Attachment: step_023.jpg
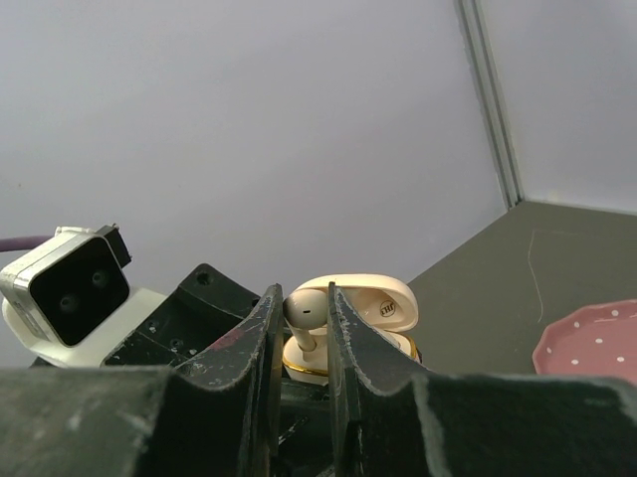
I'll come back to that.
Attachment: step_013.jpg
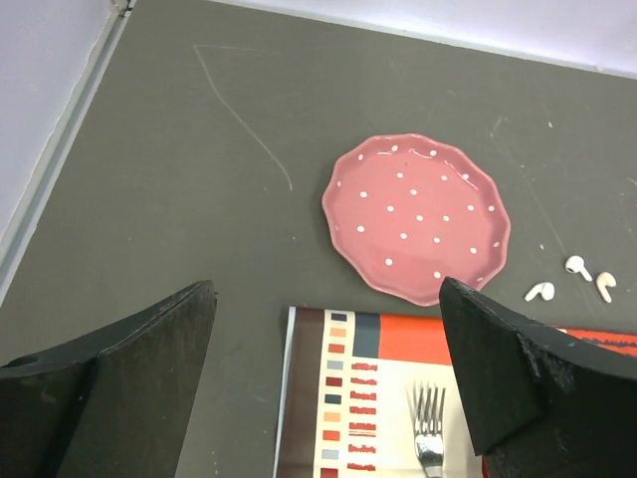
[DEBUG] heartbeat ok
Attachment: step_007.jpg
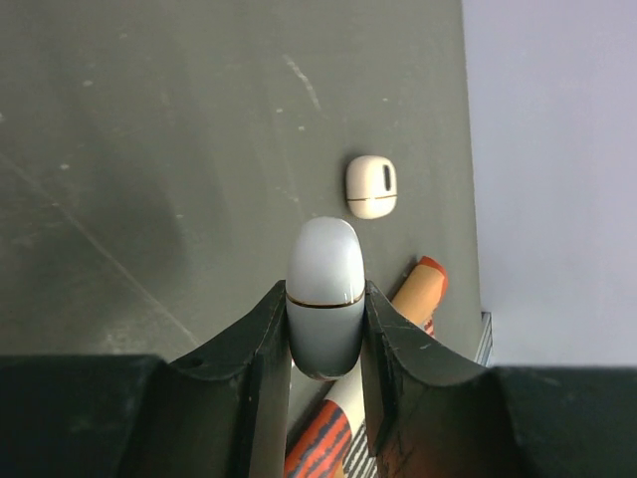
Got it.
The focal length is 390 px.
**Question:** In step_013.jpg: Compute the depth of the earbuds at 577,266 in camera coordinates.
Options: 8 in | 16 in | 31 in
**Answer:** 16 in

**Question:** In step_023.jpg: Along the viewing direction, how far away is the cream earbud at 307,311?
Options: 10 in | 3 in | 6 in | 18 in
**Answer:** 6 in

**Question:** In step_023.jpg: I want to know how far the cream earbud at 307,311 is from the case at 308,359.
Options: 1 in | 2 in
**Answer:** 1 in

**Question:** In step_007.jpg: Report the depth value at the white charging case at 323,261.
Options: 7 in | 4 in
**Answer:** 4 in

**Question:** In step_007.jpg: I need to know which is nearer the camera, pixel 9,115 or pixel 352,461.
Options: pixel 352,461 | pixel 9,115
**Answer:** pixel 9,115

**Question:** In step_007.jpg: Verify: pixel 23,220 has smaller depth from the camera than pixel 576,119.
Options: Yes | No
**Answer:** Yes

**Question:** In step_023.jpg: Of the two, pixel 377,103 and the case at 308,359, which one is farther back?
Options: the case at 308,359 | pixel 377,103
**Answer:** pixel 377,103

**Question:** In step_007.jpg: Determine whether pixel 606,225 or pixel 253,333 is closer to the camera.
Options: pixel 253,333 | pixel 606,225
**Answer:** pixel 253,333

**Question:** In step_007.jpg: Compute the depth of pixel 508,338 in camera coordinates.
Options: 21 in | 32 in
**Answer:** 32 in

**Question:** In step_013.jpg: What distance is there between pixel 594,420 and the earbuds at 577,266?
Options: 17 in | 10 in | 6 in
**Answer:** 17 in

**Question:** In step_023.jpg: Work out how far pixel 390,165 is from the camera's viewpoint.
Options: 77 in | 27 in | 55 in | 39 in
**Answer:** 27 in

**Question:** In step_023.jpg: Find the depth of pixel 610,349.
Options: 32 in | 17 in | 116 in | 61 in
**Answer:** 17 in

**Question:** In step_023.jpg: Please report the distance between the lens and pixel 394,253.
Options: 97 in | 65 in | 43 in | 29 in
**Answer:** 29 in

